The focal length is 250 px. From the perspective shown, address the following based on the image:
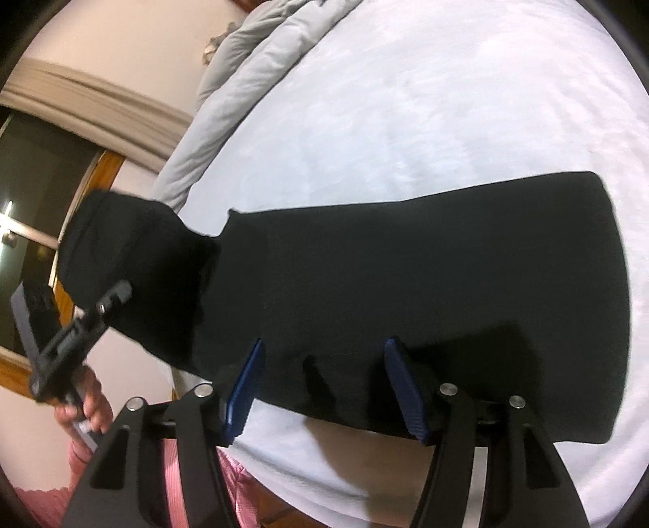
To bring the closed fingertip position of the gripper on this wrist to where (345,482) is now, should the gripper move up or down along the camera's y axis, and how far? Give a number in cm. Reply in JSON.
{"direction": "down", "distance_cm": 12.3}

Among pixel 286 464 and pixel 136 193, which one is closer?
pixel 286 464

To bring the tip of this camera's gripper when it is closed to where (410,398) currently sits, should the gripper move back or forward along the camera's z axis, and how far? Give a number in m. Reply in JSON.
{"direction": "back", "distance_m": 0.052}

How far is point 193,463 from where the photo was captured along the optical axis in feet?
0.139

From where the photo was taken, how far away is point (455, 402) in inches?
2.58

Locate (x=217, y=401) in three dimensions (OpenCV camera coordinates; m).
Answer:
(-0.038, 0.043, 0.072)

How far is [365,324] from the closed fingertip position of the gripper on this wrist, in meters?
0.039

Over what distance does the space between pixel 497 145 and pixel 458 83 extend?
4.43 inches

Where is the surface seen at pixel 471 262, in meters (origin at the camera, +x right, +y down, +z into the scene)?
(0.087, -0.009, 0.132)

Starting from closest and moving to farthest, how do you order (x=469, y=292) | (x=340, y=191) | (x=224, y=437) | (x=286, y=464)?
1. (x=224, y=437)
2. (x=469, y=292)
3. (x=286, y=464)
4. (x=340, y=191)

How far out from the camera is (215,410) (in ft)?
0.228

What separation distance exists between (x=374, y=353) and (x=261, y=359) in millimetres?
75

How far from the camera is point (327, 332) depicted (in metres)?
0.174

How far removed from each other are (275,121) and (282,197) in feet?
0.803

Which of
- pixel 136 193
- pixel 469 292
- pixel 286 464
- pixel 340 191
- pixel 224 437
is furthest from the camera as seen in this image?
pixel 136 193

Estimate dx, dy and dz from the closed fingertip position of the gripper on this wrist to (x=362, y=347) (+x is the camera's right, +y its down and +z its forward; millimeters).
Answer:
(22, 9, 27)

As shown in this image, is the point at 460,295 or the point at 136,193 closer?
the point at 460,295

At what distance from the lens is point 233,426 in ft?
0.220

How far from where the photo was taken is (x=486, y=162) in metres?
0.152

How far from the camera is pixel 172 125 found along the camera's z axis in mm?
968

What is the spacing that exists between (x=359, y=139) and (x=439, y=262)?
18.7 centimetres

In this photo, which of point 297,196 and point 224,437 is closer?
point 224,437

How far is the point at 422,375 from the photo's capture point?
0.082 metres

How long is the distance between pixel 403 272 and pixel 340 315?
52mm

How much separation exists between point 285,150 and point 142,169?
1.150m

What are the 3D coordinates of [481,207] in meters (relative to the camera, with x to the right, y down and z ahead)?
(0.102, -0.046, 0.138)

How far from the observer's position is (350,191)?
23.7 centimetres
